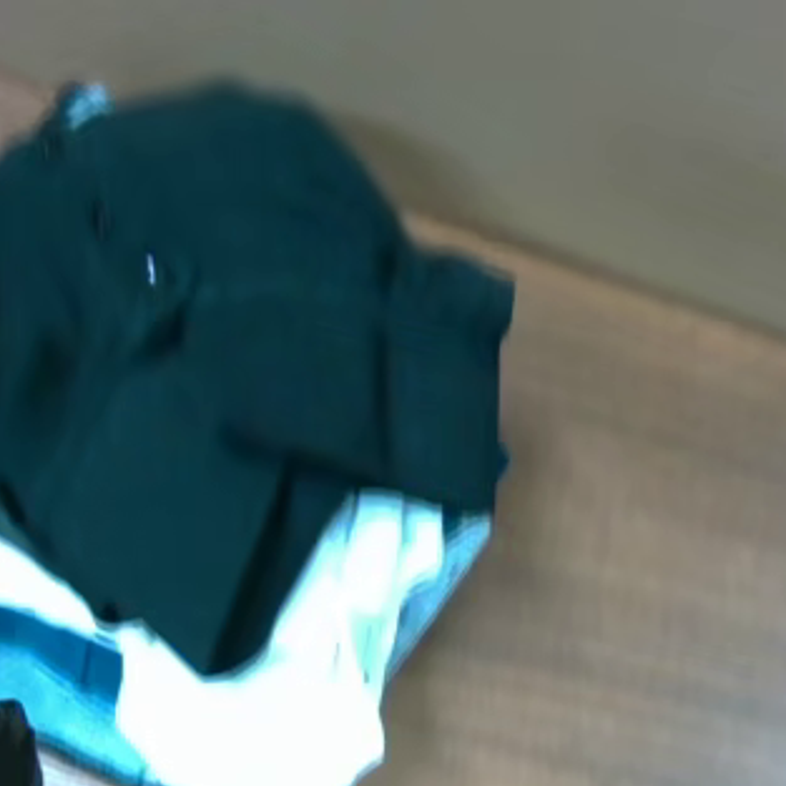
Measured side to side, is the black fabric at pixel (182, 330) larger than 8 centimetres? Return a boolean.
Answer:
True
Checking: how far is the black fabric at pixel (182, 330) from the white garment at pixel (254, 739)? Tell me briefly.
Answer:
Around 13.6 centimetres, point to point.
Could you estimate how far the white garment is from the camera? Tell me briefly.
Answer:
Looks like 26.9 centimetres.
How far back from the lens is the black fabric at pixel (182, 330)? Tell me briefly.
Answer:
Depth: 25.9 centimetres.
